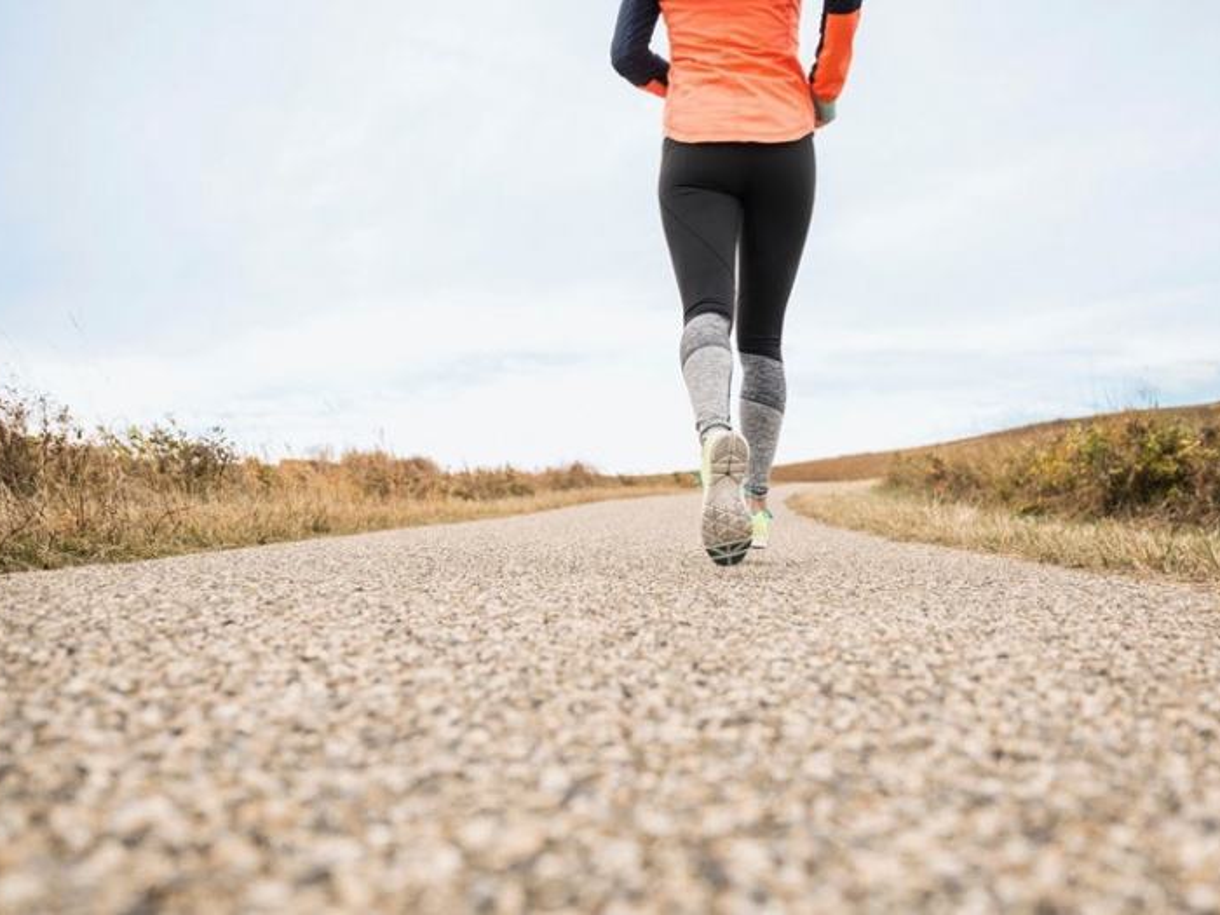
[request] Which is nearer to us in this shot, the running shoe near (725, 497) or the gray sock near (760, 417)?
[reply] the running shoe
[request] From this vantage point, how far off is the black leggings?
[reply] 2.04 m
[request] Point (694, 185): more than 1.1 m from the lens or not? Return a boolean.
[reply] true
